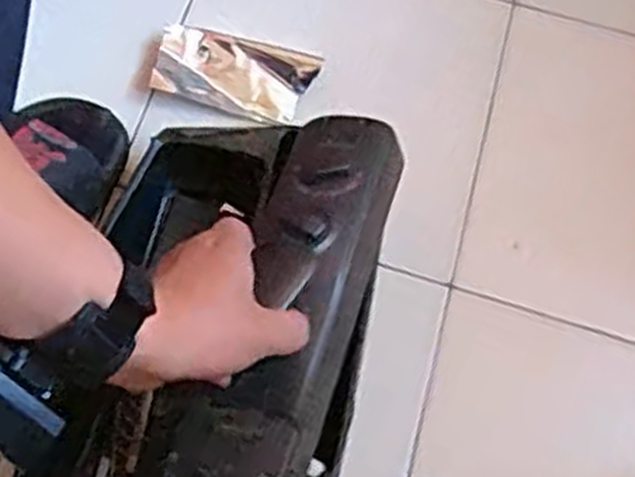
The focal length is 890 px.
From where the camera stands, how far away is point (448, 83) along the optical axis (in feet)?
2.88

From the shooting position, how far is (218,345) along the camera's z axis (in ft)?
1.53

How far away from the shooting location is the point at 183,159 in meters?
0.76

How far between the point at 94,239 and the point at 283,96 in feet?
1.36

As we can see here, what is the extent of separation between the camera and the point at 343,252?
58.4cm

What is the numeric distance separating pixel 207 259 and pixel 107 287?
87 mm

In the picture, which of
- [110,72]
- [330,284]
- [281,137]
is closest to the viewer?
[330,284]

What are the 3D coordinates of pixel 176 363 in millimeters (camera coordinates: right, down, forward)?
(-71, 62, 451)

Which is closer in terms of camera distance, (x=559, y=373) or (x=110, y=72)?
(x=559, y=373)

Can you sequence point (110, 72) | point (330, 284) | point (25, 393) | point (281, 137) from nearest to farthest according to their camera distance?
point (25, 393)
point (330, 284)
point (281, 137)
point (110, 72)

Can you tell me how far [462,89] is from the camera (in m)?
0.87

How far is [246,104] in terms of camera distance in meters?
0.80

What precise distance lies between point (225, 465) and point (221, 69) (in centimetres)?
39.7

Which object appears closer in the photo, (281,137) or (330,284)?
(330,284)

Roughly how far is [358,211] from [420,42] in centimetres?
33.9

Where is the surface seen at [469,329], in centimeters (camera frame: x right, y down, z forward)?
(12.4, 7.3, 76.4)

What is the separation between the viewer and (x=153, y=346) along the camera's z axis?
1.442ft

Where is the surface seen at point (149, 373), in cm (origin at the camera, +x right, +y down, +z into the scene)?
(-8.5, 6.7, 45.3)

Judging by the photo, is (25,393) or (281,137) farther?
(281,137)

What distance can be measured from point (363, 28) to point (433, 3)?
0.07m

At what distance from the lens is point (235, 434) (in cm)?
52.8

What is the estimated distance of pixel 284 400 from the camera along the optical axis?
53.2cm

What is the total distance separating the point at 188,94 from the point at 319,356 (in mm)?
330
